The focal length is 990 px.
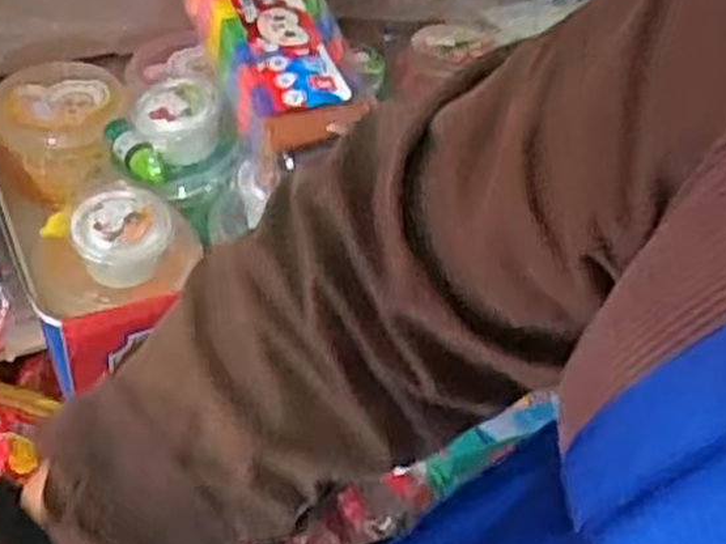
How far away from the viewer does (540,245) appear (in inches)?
11.28

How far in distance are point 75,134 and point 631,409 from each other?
19.32 inches

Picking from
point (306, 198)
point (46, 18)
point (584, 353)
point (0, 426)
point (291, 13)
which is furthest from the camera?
point (0, 426)

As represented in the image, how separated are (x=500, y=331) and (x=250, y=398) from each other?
0.086 metres

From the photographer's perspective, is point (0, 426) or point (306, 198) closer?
point (306, 198)

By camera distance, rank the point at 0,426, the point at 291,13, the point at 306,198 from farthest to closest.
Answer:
1. the point at 0,426
2. the point at 291,13
3. the point at 306,198

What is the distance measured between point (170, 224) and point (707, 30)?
1.203 feet

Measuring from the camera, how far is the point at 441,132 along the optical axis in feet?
1.034

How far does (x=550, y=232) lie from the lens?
28.3cm

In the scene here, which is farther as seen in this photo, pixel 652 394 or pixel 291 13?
pixel 291 13

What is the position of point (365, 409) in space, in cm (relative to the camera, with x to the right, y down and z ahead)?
(0.0, 4.8, 34.7)

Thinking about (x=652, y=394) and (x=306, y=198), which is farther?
(x=306, y=198)

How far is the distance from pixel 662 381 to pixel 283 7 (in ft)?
1.410

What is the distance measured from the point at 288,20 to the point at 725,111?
0.390 metres

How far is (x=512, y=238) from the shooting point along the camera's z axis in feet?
0.956

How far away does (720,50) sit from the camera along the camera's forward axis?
0.798 ft

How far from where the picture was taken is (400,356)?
0.341 m

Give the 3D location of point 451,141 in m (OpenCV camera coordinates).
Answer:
(0.027, -0.040, 0.311)

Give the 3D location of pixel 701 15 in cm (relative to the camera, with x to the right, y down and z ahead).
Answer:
(8.0, -6.2, 24.9)

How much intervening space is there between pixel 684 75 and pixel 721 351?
7.2 centimetres

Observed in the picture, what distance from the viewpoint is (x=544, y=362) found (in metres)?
0.332

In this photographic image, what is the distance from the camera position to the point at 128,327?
1.632 ft

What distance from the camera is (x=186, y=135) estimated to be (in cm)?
59.5
